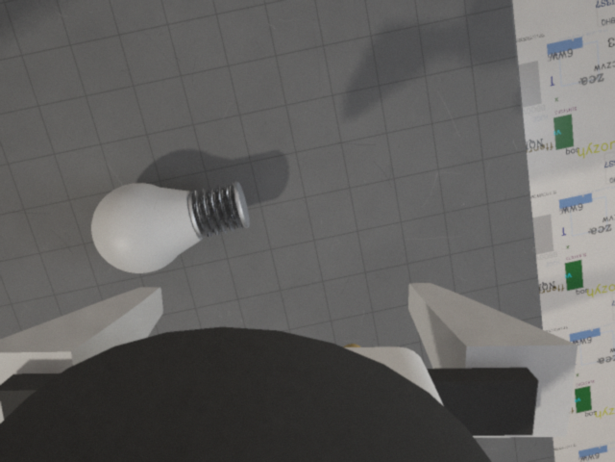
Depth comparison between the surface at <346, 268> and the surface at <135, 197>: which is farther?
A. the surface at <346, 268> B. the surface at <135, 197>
A
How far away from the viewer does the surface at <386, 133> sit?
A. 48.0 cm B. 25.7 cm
B
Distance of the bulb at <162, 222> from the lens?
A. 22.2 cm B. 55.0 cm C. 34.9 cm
A
